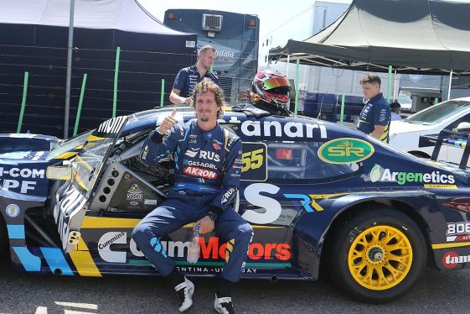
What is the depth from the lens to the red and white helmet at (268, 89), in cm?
414.5
